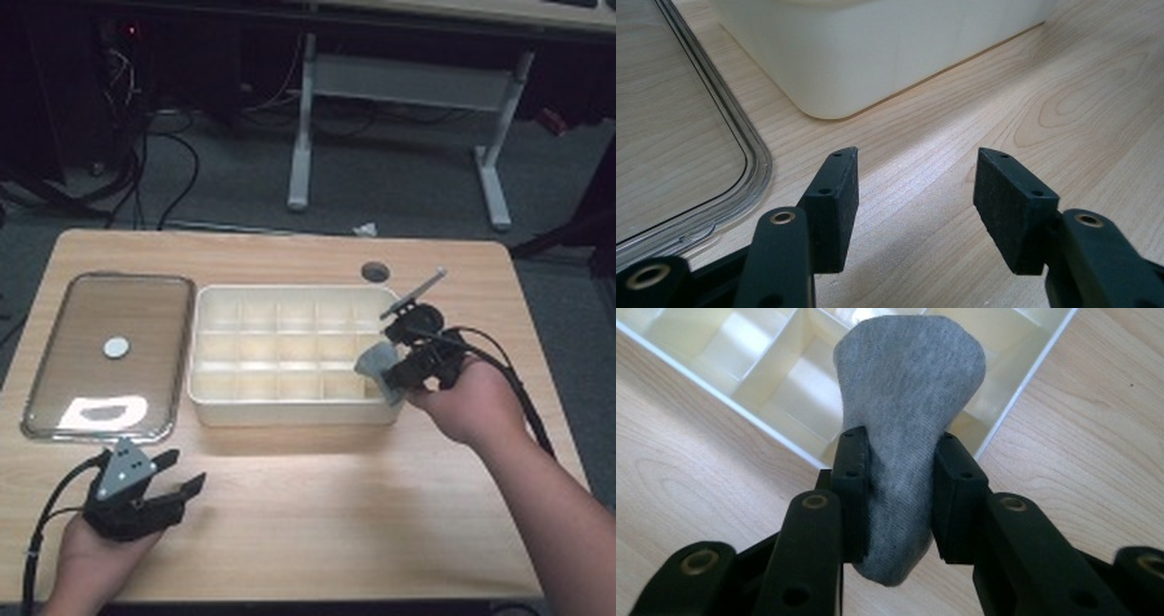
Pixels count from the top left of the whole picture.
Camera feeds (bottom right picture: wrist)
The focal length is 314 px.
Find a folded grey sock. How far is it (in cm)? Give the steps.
Location: (904, 422)
Endpoints: (904, 315), (928, 549)
Apparent size = √((928 - 904)² + (549 - 315)²) = 235 px
Real size ≈ 6.8 cm
Distance from the camera = focal length · real size / apparent size = 314 · 6.8 / 235 = 9.1 cm
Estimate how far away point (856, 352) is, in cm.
9.8
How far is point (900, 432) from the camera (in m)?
0.086
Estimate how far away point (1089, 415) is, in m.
0.222
